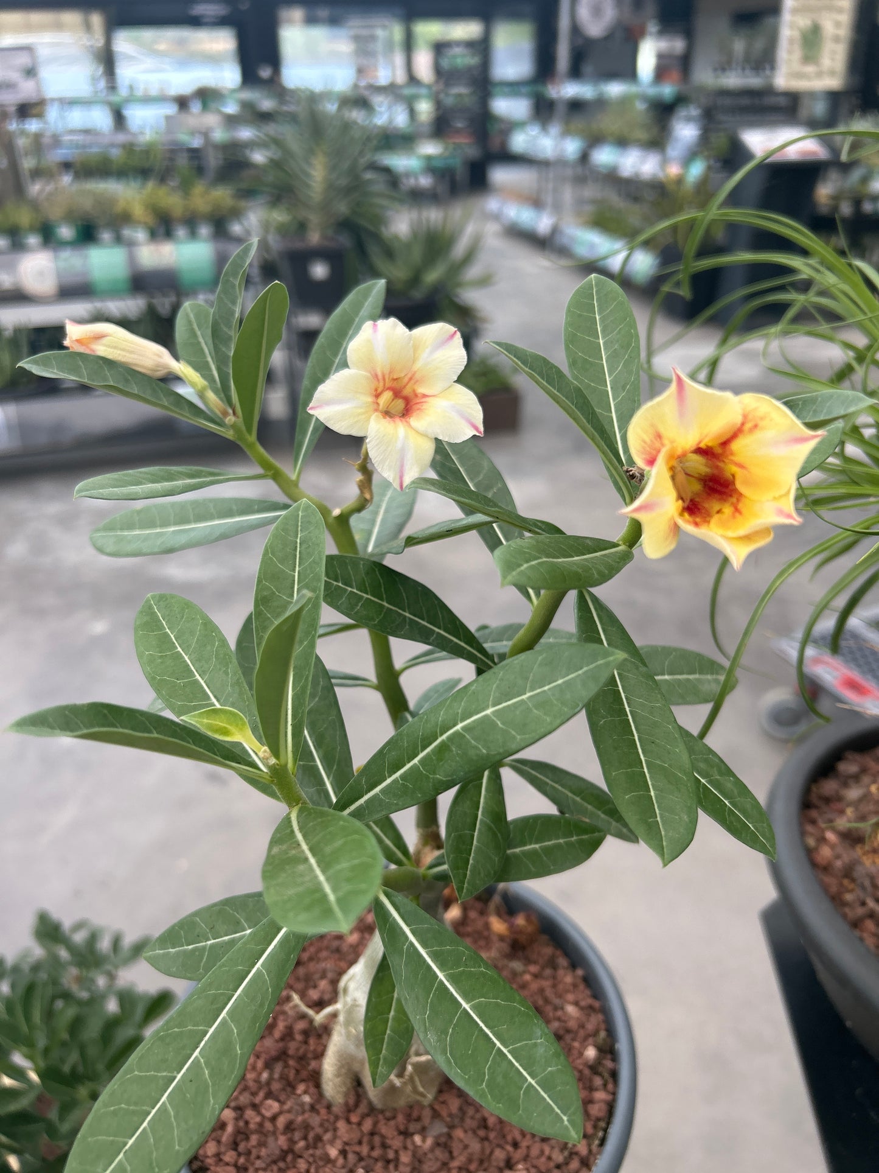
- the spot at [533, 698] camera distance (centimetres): 41
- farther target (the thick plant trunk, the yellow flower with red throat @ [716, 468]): thick plant trunk
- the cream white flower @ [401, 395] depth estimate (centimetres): 47
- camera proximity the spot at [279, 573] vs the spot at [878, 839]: spot at [279, 573]
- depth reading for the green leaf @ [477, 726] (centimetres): 42
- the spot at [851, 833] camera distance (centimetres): 64
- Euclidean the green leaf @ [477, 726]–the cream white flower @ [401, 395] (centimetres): 13
